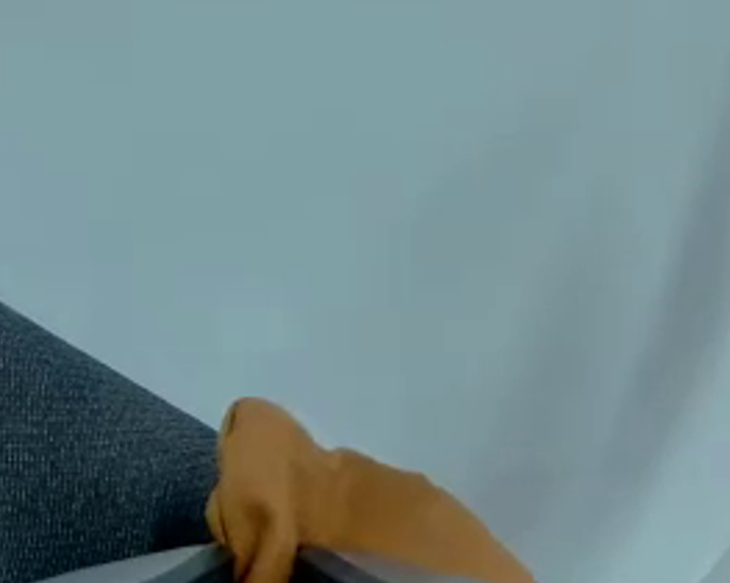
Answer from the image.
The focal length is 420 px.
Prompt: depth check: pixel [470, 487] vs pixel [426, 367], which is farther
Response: pixel [470, 487]

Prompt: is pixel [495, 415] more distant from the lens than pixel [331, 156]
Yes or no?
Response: yes

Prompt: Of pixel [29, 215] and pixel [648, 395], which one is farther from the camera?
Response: pixel [648, 395]

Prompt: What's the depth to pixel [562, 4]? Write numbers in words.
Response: three hundred nine millimetres

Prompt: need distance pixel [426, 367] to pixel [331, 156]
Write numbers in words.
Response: one hundred fifty-five millimetres

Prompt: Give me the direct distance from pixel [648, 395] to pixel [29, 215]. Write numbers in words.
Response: five hundred ninety-six millimetres

